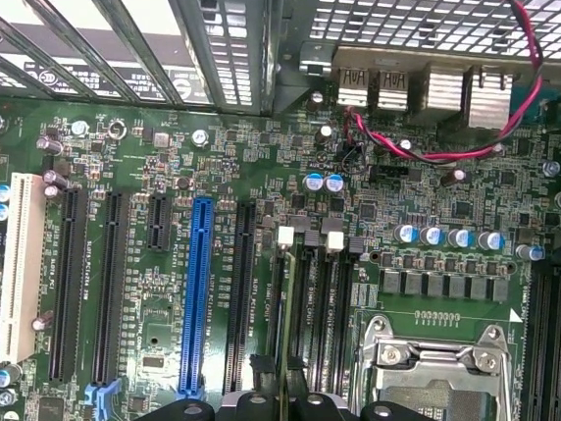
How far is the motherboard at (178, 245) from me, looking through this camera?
187 millimeters.
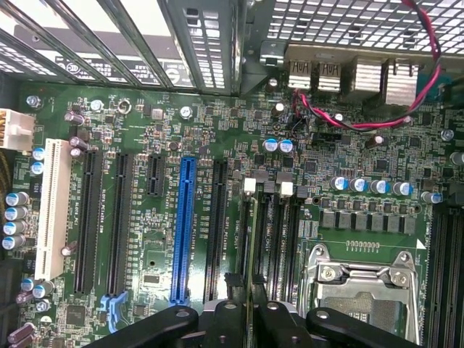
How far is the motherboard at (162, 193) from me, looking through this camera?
185 millimeters.
